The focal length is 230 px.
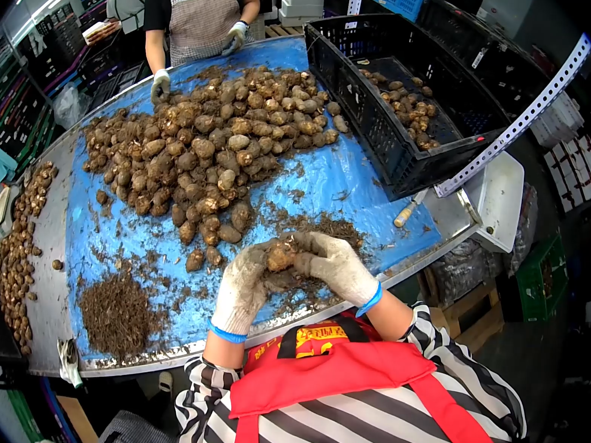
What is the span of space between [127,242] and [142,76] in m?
1.336

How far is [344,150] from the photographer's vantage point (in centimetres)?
63.0

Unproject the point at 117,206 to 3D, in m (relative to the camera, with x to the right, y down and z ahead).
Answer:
(-0.546, -0.050, 0.556)

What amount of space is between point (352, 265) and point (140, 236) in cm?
55.0

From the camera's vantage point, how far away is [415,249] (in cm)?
54.2

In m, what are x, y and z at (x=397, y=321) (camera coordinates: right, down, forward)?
(0.152, 0.147, 0.297)

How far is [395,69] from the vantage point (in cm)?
70.5

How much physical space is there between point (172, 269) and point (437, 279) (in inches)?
54.51

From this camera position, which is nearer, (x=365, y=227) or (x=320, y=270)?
(x=320, y=270)

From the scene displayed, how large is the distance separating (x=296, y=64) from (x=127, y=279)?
3.078 ft

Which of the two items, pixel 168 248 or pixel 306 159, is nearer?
pixel 168 248

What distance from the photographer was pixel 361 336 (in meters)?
0.342

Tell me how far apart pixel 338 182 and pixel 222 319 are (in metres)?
0.440

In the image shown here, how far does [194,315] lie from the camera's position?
1.555 ft

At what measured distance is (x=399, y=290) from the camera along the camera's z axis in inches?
54.32

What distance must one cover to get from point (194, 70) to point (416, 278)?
1761 millimetres

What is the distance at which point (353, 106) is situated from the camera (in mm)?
583

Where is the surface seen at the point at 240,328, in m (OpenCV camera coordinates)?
(-0.081, 0.160, 0.313)

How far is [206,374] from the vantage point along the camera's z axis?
0.274 meters

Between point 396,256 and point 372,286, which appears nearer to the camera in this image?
point 372,286

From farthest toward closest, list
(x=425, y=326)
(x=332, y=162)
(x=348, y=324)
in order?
(x=332, y=162)
(x=348, y=324)
(x=425, y=326)

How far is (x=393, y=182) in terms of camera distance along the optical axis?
534 millimetres

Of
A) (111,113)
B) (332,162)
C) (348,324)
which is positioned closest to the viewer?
(348,324)
